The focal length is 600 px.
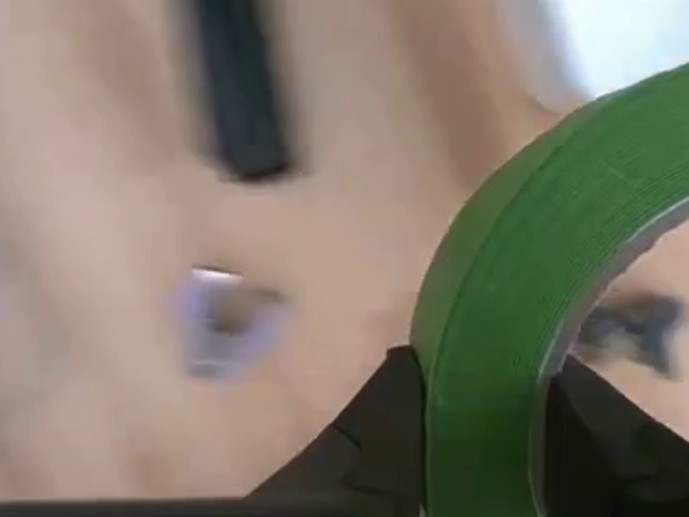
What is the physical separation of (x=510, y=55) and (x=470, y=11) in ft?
0.091

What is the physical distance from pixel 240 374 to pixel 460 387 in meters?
0.224

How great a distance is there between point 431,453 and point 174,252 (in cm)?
22.6

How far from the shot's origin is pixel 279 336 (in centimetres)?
29.5

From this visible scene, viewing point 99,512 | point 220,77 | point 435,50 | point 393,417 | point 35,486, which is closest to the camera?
point 99,512

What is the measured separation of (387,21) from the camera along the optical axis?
27.7 centimetres

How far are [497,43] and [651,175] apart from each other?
0.215 meters

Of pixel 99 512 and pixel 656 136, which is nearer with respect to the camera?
pixel 99 512

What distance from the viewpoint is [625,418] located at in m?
0.072

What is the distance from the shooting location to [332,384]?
297 mm

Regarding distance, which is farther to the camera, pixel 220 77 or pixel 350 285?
pixel 350 285

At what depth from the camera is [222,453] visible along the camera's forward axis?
0.991 ft

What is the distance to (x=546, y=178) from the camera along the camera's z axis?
0.084 metres

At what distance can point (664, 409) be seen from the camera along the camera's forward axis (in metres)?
0.294

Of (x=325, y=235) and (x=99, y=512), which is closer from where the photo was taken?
(x=99, y=512)

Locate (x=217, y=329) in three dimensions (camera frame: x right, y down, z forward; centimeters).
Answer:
(-6.0, 3.4, 29.5)

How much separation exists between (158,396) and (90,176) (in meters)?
0.108

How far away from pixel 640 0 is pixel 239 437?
0.940 ft

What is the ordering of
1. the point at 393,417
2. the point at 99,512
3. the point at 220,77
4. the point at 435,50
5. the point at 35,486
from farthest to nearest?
the point at 35,486 → the point at 435,50 → the point at 220,77 → the point at 393,417 → the point at 99,512

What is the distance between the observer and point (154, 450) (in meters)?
0.303

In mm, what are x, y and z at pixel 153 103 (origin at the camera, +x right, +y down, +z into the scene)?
(-86, -70, 284)

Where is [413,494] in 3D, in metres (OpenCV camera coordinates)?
(0.009, 0.029, 0.072)

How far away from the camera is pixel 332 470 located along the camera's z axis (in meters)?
0.063
